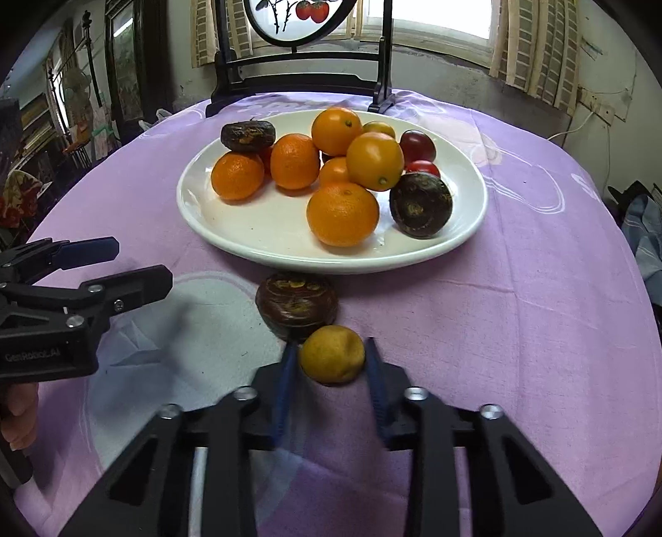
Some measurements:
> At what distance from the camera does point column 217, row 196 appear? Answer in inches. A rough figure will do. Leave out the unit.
8
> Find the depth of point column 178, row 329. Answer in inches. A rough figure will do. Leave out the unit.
5
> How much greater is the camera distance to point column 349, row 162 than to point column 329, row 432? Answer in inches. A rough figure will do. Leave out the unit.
2
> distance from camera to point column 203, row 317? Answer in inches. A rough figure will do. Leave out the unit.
5
